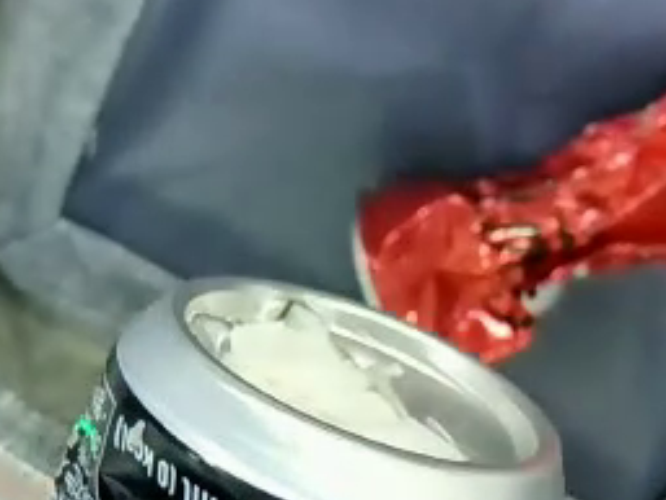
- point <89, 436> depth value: 3.9 inches
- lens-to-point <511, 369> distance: 10.6 inches
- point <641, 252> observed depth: 8.6 inches
